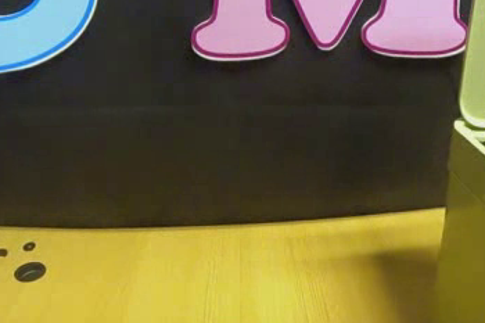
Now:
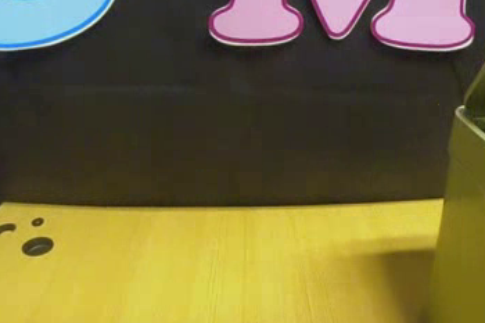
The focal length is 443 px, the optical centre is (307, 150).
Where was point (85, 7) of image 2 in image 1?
[62, 26]
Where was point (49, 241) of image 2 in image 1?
[41, 266]
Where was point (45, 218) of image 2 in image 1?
[36, 242]
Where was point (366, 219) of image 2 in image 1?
[364, 232]
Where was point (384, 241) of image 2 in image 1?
[384, 254]
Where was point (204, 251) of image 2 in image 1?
[199, 272]
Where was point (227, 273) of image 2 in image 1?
[224, 295]
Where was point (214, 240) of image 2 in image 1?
[209, 260]
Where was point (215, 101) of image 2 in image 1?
[203, 118]
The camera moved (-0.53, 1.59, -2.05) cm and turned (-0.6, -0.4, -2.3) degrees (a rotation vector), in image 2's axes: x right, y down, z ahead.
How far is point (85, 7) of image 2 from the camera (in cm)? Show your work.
Same point in image 1: (62, 26)
Lens distortion: too large to triangulate
Estimated depth ≈ 45.4 cm
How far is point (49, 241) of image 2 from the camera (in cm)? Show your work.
Same point in image 1: (41, 266)
Lens distortion: too large to triangulate
Estimated depth ≈ 57.6 cm
